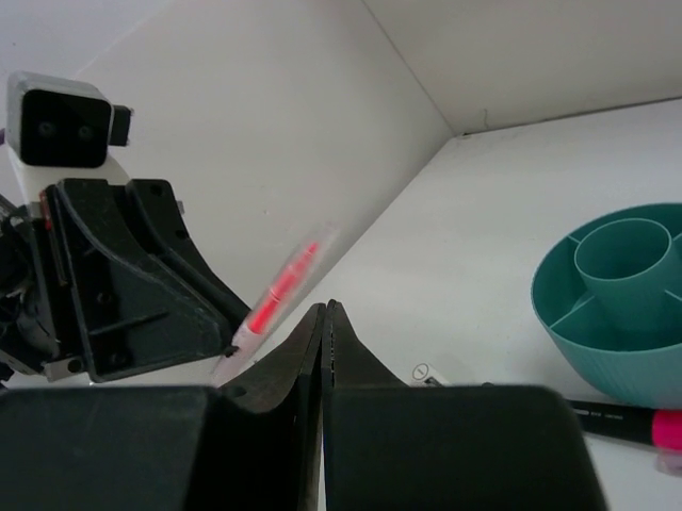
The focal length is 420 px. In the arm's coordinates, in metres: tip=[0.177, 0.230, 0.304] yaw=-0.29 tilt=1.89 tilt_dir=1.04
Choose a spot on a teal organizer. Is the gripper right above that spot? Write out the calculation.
Teal organizer: at (607, 286)
Going straight down, the gripper lands at: (328, 312)
Offset right in the image ≈ 0.111 m
Offset up in the image ≈ 0.121 m
Image right, in the arm's axes = (cos(yaw), sin(yaw)) = (cos(-0.29), sin(-0.29)) = (0.958, -0.286)
Image up, in the arm's axes = (-sin(yaw), cos(yaw)) = (0.286, 0.958)
Move = offset right * image right + offset up * image up = 0.111 * (0.958, -0.286) + 0.121 * (0.286, 0.958) = (0.141, 0.084) m
New position = tip + move = (0.177, 0.230) + (0.141, 0.084) = (0.318, 0.314) m
Length of the move = sqrt(0.141^2 + 0.084^2) = 0.164 m
Lined up (within 0.02 m)? 0.164 >= 0.02, so no
